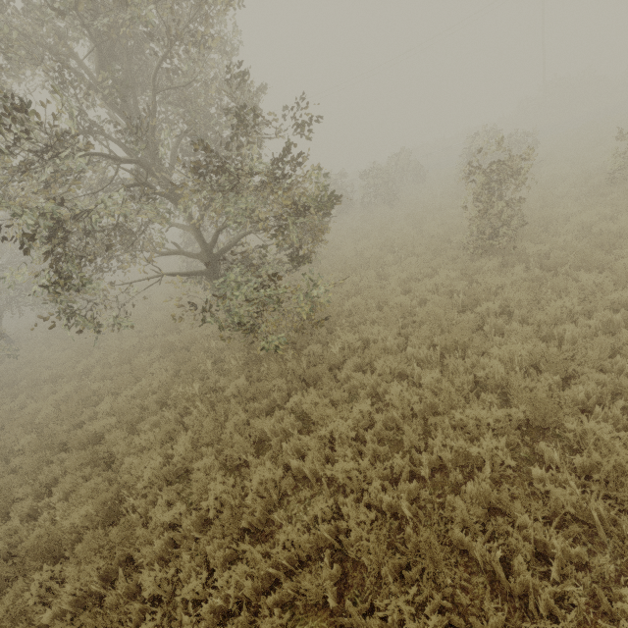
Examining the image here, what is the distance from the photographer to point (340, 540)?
4234mm

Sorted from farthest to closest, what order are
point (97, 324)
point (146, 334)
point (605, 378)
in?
1. point (146, 334)
2. point (97, 324)
3. point (605, 378)

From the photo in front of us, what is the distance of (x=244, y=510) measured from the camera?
15.8 ft

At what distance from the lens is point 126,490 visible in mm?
5785

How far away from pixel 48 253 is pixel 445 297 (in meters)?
8.33

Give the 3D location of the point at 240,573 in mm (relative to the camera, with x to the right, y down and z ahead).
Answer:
(-911, 3234, 3912)

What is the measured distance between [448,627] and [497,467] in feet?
6.24

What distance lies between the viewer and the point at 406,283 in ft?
32.0

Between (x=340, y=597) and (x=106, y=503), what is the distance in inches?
177

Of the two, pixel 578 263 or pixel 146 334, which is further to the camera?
pixel 146 334

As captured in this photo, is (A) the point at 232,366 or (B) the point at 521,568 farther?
(A) the point at 232,366

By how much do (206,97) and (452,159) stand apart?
25.2 m

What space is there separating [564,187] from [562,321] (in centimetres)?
899

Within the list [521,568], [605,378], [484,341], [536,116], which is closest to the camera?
[521,568]

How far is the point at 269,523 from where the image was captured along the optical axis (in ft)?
15.6

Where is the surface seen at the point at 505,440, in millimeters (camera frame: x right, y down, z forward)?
(2616, 1719, 4281)

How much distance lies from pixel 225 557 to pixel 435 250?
10.1 meters

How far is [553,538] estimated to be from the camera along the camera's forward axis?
323 cm

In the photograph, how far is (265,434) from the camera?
20.6ft

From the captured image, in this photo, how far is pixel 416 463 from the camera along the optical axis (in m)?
4.74

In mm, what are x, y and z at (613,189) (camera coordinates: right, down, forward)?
(9808, -4061, 10273)

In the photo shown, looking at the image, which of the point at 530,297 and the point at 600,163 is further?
the point at 600,163

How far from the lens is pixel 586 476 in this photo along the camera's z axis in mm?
3957
